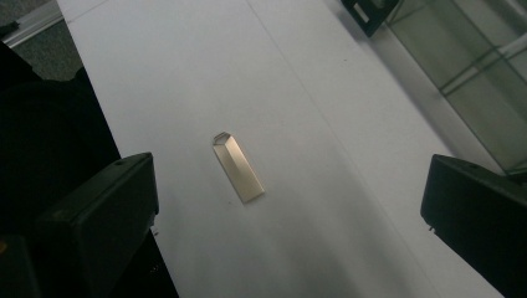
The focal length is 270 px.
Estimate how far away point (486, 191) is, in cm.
6.7
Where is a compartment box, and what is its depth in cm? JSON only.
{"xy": [461, 56], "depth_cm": 11.2}
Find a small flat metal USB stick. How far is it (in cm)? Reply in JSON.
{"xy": [240, 169], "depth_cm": 14.3}
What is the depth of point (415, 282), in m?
0.12
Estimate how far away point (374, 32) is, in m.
0.15
